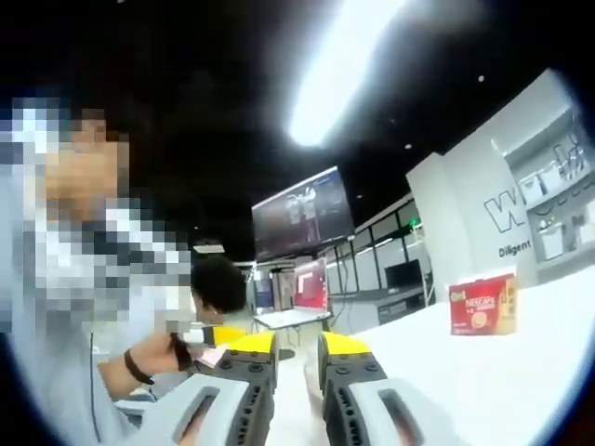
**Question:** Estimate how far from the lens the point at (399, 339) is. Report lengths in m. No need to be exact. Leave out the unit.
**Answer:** 0.59

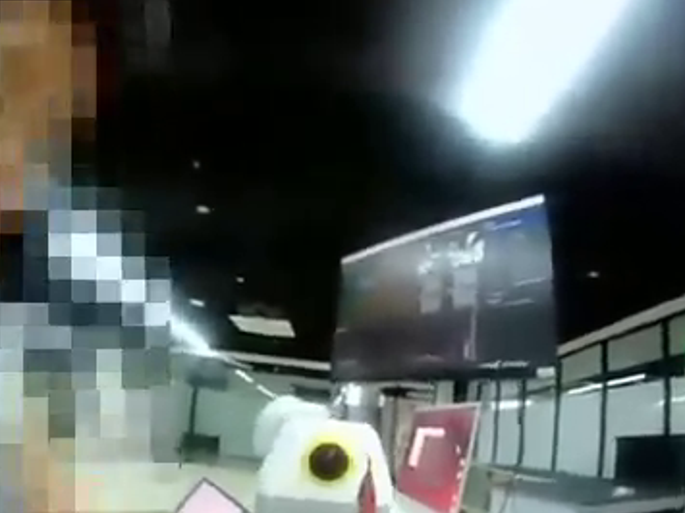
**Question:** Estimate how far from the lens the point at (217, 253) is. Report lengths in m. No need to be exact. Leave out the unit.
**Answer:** 3.64

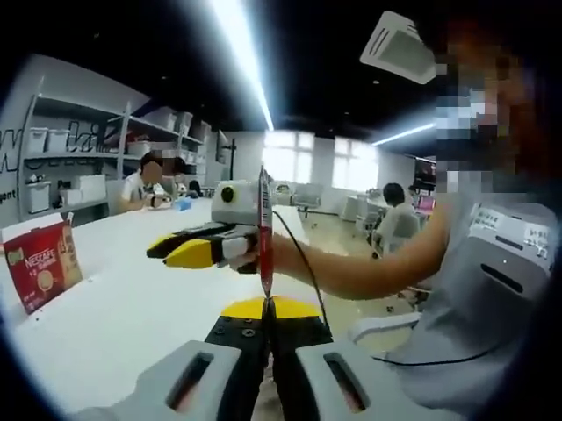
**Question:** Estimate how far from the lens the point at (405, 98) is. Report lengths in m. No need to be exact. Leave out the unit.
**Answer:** 2.17

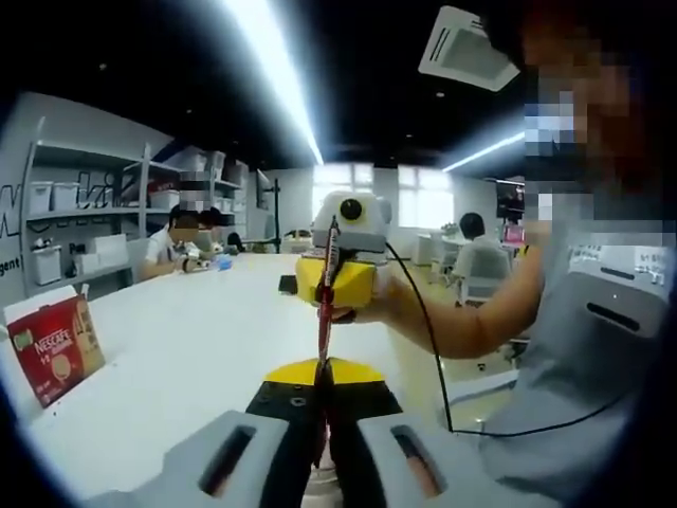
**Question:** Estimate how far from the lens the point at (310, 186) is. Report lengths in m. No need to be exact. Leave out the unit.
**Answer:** 5.05

